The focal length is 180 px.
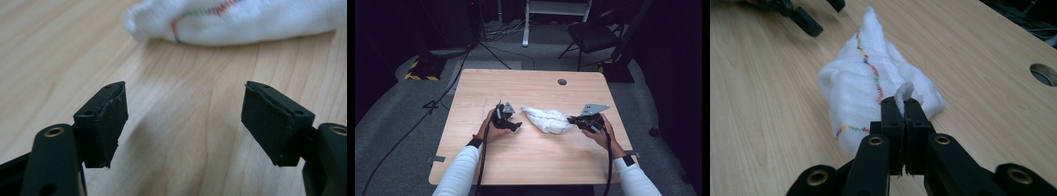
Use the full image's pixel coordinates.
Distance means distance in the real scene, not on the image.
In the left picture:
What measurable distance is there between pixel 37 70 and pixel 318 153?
175 millimetres

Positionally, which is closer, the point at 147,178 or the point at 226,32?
the point at 147,178

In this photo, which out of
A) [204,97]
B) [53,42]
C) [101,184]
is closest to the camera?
[101,184]

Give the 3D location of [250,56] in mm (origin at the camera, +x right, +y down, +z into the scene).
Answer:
(58, -32, 135)

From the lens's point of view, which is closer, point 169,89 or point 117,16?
point 169,89

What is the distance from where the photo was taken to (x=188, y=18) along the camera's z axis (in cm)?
12.1

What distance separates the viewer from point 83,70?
133 mm

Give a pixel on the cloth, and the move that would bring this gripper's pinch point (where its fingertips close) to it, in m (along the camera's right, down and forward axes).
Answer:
[228, 20], offset (0.028, -0.055, 0.009)

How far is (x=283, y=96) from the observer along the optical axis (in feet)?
0.256

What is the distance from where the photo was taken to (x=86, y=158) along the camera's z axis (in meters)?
0.072

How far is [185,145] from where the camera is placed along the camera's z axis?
0.106 meters

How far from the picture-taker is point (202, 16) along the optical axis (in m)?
0.120

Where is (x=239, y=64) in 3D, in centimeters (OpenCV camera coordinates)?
(4.9, -2.5, 13.2)

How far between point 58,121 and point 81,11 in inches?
4.25

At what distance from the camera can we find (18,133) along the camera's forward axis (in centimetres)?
11.2

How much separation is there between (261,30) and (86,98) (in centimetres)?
13.3

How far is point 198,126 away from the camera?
0.366 ft

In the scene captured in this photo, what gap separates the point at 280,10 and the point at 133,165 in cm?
13.6
